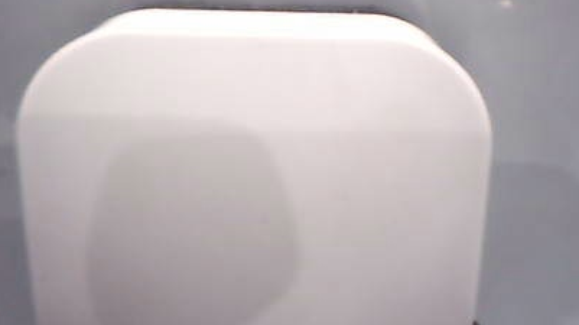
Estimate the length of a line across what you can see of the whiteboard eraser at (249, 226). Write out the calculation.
True size ~ 6.1 cm
Endpoints: (25, 226), (484, 226)
Size in pixels = 484 - 25 = 459 px
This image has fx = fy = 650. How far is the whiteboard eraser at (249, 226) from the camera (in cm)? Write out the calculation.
Depth = focal length * true size / size in pixels = 650 * 6.1 / 459 = 8.6 cm
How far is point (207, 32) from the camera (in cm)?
8.4
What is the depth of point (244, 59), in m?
0.08
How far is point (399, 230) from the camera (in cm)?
9.0
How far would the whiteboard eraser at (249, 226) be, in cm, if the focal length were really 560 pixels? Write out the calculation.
Depth = focal length * true size / size in pixels = 560 * 6.1 / 459 = 7.4 cm
